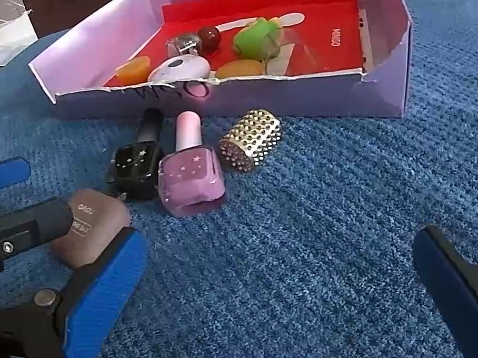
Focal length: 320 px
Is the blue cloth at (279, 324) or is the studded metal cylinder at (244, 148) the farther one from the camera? The studded metal cylinder lies farther out.
